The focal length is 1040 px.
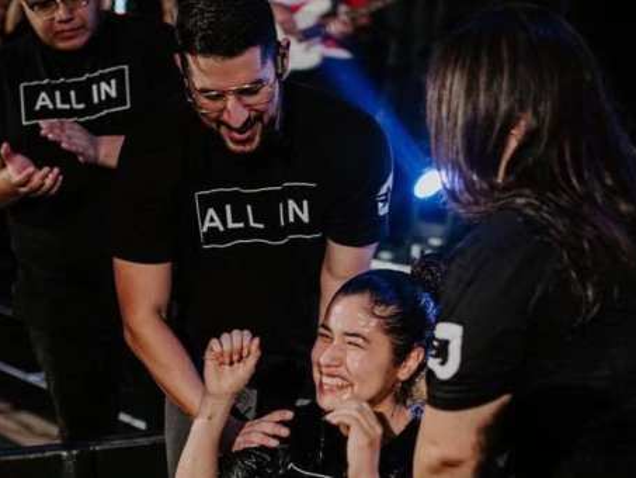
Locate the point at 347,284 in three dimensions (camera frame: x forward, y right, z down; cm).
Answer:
(232, 7, 10)

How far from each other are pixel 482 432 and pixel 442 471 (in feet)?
0.29

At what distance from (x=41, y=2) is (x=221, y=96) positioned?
934 millimetres

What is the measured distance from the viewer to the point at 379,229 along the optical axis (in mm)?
2671

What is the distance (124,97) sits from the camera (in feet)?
10.4

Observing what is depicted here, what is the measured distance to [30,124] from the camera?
3156 millimetres

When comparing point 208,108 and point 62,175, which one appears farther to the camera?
point 62,175

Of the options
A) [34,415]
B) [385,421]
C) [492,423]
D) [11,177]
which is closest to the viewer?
[492,423]

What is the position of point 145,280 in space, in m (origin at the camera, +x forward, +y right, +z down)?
(2.52, -0.42, 0.10)

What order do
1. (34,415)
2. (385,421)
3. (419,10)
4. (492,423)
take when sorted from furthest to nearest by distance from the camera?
(419,10), (34,415), (385,421), (492,423)

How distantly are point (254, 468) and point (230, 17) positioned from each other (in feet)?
3.25

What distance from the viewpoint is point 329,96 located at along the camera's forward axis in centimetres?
266

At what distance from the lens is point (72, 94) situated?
314cm

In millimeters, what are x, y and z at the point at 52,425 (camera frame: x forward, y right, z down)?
(4815, -1217, 853)

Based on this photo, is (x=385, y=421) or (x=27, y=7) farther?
(x=27, y=7)

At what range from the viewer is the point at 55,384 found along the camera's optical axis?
3.24m

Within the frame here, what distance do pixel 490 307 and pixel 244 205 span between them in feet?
3.54

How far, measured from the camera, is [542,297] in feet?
5.00

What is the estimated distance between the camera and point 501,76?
1.59 metres

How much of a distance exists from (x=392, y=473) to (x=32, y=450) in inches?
46.6

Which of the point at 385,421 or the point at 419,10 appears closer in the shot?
the point at 385,421

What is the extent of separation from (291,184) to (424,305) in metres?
0.46

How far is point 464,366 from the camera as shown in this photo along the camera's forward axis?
1.55m
